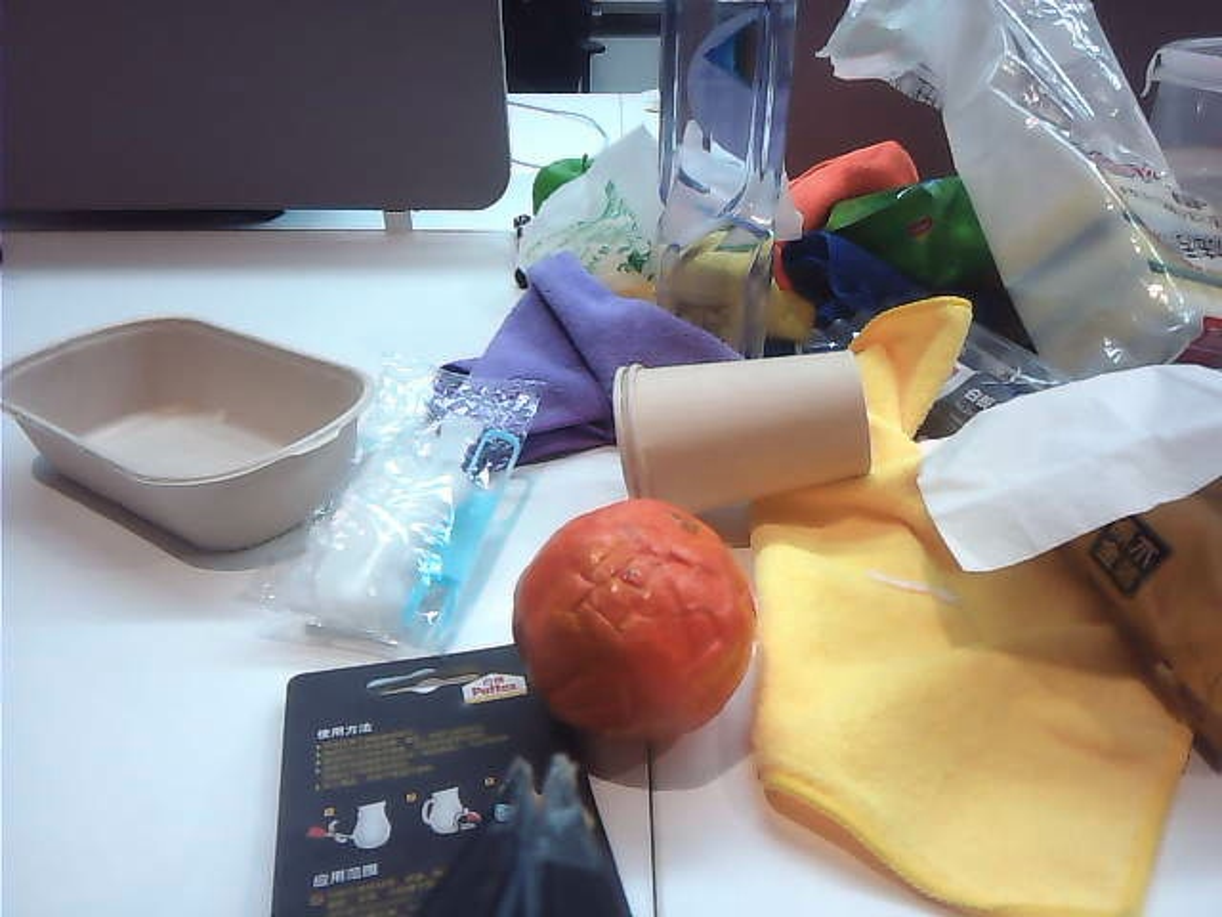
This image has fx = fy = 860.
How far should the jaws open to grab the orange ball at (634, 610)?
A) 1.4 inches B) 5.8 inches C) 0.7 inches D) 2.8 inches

D

